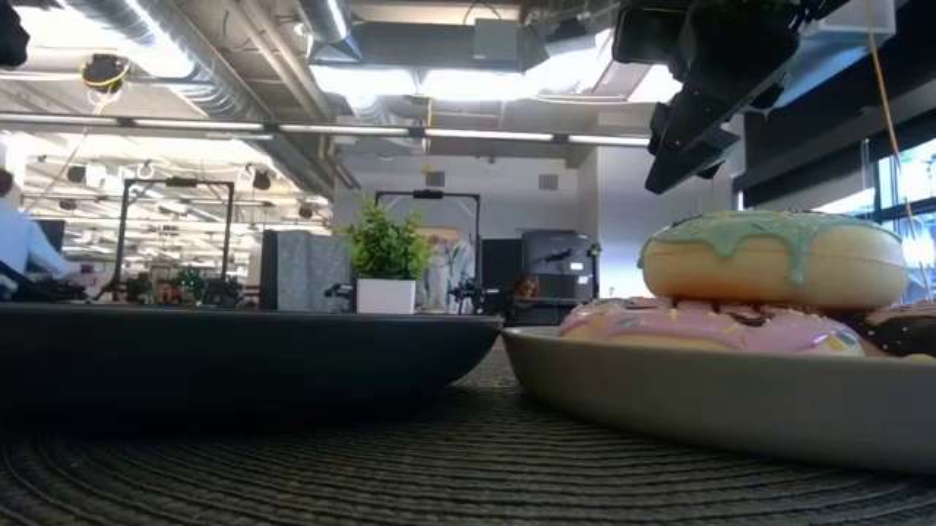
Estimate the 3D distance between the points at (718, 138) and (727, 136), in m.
0.006
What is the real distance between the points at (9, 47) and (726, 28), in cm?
33.6
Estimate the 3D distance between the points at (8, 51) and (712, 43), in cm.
33.5
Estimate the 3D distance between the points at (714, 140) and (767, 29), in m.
0.081
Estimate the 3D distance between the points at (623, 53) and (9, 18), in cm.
33.5
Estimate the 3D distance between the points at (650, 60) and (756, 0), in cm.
9.3
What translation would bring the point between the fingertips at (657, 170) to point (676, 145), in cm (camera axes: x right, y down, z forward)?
0.1, -0.9, -2.2
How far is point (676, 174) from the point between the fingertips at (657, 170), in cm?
2.8
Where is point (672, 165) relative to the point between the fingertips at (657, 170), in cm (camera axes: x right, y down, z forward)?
1.8, -0.7, 2.3
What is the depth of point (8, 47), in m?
0.199
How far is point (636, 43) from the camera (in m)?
0.329
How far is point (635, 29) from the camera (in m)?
0.320
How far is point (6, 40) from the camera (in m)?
0.196
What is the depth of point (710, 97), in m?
0.257
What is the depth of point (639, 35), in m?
0.323
